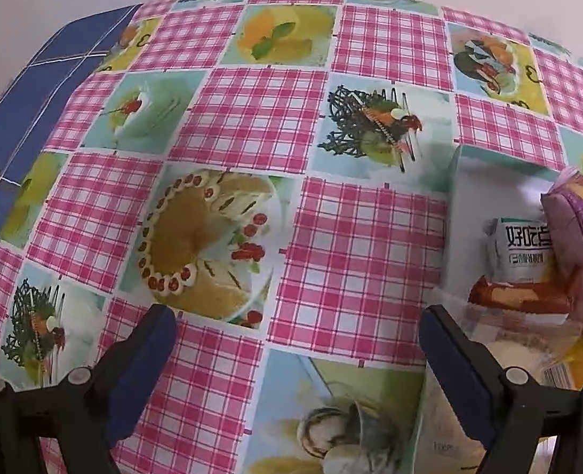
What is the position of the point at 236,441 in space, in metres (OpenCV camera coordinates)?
(-0.035, 0.130, 0.177)

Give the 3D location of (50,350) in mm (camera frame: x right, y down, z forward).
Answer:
(-199, 98, 207)

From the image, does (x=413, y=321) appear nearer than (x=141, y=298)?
Yes

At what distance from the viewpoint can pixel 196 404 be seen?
18.9 cm

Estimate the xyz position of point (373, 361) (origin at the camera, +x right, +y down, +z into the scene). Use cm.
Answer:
(5.1, 7.9, 19.1)

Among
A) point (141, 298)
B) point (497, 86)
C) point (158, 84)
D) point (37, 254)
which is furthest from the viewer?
point (158, 84)

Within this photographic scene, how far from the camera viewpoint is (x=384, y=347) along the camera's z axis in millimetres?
194

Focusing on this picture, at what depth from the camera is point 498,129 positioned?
0.816 feet

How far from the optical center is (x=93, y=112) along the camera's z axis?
12.11 inches

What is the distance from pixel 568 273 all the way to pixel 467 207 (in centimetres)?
9.2

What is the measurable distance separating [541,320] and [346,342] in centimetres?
12.3

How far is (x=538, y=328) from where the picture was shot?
0.135 metres

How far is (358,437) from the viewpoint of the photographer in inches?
6.81

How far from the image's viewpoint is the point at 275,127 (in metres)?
0.267

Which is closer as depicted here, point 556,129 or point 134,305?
point 134,305

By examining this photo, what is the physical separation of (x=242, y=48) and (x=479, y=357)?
356 millimetres

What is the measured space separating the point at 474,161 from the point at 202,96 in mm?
253

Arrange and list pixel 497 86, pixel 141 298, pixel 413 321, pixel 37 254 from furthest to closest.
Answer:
pixel 497 86, pixel 37 254, pixel 141 298, pixel 413 321

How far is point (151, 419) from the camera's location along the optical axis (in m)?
0.185

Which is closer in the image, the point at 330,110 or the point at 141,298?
the point at 141,298

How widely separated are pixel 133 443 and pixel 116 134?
27.9 cm

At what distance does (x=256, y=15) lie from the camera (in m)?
0.332

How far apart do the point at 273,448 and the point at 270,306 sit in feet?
0.310
